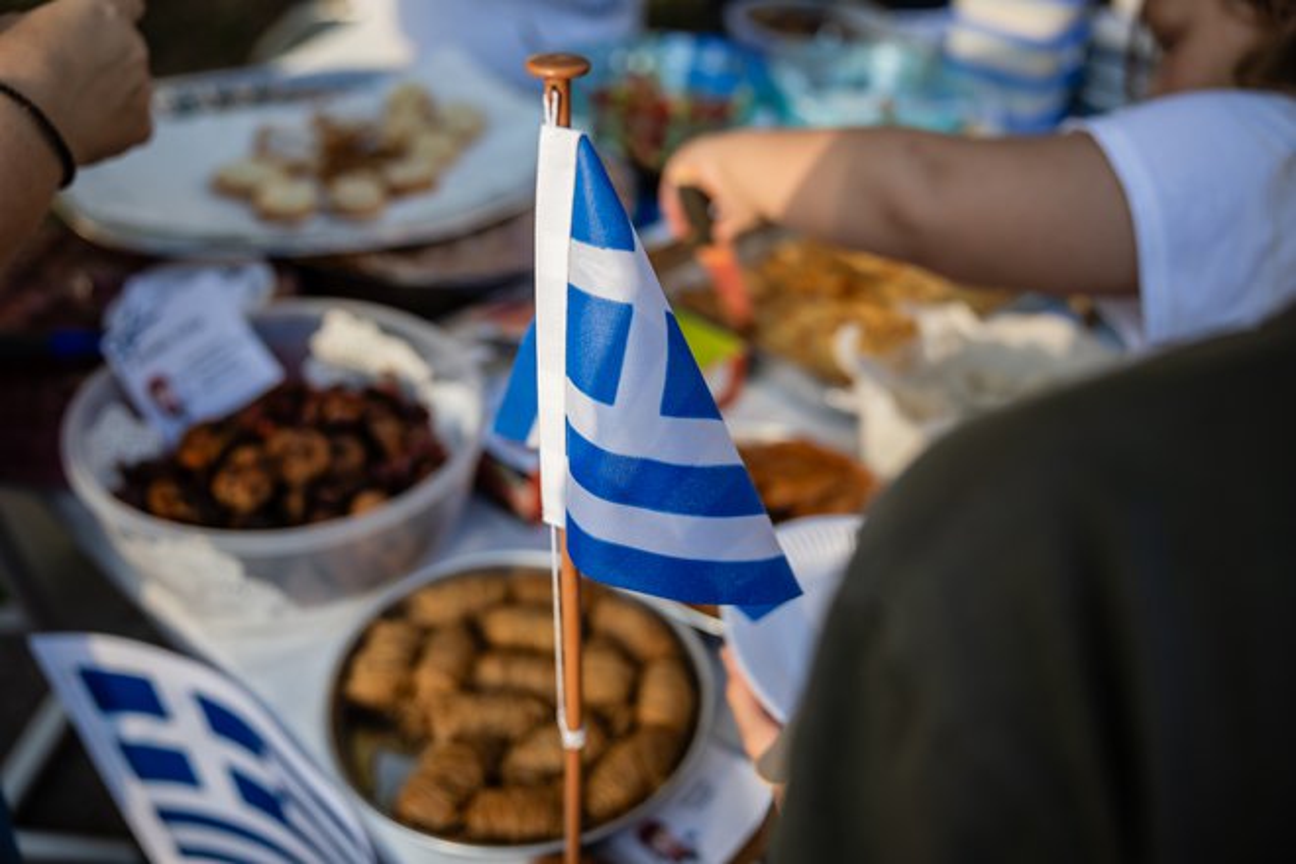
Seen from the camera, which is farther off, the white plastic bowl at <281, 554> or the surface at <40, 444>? The surface at <40, 444>
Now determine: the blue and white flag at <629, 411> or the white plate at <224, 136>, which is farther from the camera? The white plate
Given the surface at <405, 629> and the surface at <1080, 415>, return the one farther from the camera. The surface at <405, 629>
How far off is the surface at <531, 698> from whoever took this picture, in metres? Roughly 0.853 m
